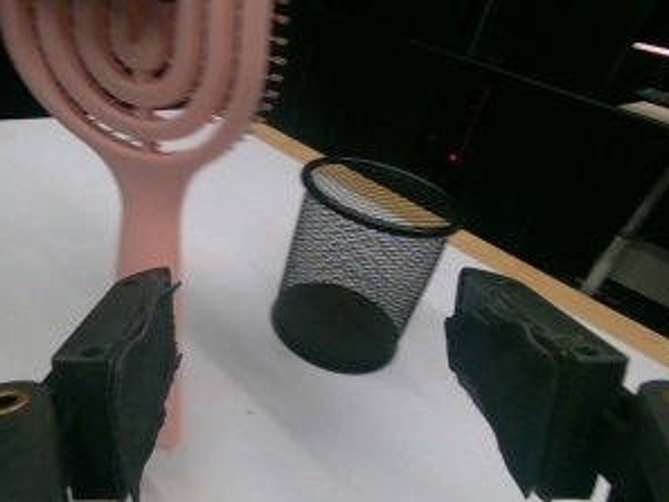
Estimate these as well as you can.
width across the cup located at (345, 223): 76 millimetres.
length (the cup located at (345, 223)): 124 millimetres.
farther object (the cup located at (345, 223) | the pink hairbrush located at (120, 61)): The cup.
